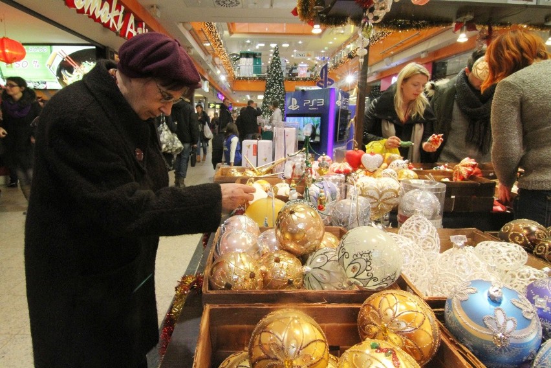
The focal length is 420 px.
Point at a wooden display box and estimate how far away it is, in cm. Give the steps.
Pixel: (282, 294)
Edge pixels: (202, 288), (396, 288)
Apparent size = 396 - 202 = 194 px
True size ≈ 40.4 cm
Distance = focal length × true size / apparent size = 420 × 40.4 / 194 = 87.5 cm
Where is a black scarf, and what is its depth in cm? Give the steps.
Pixel: (475, 111)
Edge pixels: (464, 70), (486, 153)
Apparent size = √((486 - 464)² + (153 - 70)²) = 86 px
True size ≈ 46.7 cm
Distance = focal length × true size / apparent size = 420 × 46.7 / 86 = 228.1 cm
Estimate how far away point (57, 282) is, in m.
0.991
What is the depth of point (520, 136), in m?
1.537
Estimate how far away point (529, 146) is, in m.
1.561
